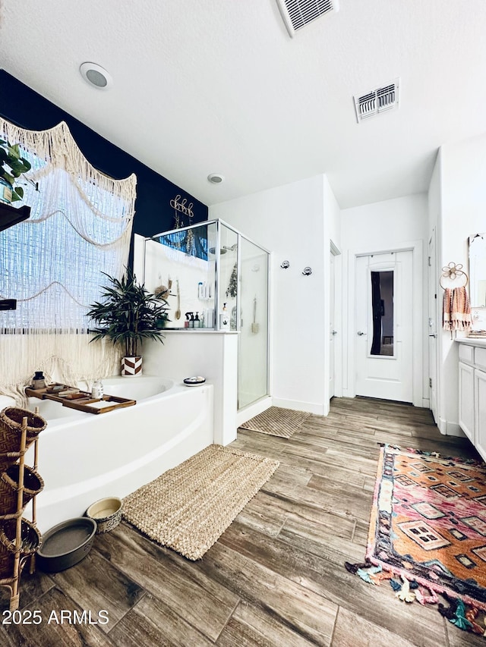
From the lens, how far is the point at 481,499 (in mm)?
1555

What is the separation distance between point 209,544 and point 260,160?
3261 millimetres

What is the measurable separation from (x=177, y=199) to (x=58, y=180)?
1.50m

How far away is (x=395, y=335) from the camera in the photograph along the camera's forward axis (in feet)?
12.1

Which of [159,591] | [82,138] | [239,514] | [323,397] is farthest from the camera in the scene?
[323,397]

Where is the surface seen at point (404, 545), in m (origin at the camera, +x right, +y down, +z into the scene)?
(0.74, 1.02, 1.22)

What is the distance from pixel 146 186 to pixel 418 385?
4133 mm

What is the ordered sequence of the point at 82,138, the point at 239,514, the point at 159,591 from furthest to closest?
the point at 82,138, the point at 239,514, the point at 159,591

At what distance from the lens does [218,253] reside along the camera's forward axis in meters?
2.60

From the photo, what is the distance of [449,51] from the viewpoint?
1.70 m

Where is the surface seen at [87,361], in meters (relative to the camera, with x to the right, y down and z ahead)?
(-1.37, 0.34, 2.36)

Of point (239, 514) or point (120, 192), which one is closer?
point (239, 514)

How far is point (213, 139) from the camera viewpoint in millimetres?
2553

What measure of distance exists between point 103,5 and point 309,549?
119 inches

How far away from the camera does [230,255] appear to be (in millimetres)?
2787

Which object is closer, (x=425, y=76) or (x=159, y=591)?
(x=159, y=591)

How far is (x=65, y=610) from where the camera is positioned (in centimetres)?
93

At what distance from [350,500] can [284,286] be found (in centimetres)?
236

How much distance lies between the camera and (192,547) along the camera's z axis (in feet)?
3.93

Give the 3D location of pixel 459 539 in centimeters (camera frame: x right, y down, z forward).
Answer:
(103, 103, 126)

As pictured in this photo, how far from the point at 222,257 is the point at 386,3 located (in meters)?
1.91

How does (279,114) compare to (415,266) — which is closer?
(279,114)

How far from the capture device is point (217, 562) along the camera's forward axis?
114cm
